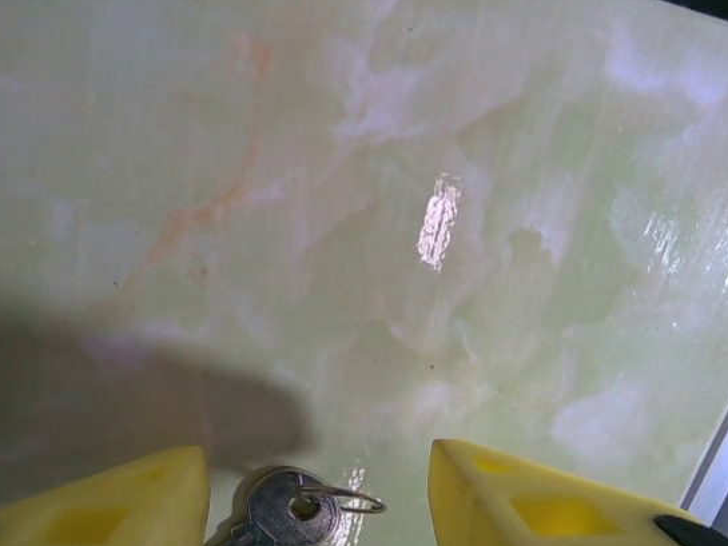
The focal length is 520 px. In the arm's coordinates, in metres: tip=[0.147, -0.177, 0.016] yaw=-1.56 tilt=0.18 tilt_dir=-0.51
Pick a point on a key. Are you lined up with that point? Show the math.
Key: pixel (278, 517)
Spot straight below the gripper: (314, 439)
Error right in the picture ≈ -0.008 m
Error up in the picture ≈ -0.016 m
Picture right, in the arm's axes = (cos(yaw), sin(yaw)) = (cos(-1.56), sin(-1.56)) = (0.011, -1.000)
Picture up, in the arm's axes = (-sin(yaw), cos(yaw)) = (1.000, 0.011)
Move = error right × picture right + error up × picture up = -0.008 × (0.011, -1.000) + (-0.016) × (1.000, 0.011) = (-0.016, 0.008) m
New position = tip + move = (0.147, -0.177) + (-0.016, 0.008) = (0.131, -0.169) m
Distance to move = √((-0.016)² + 0.008²) = 0.018 m
Lined up (within 0.02 m)? 0.018 < 0.02, so yes
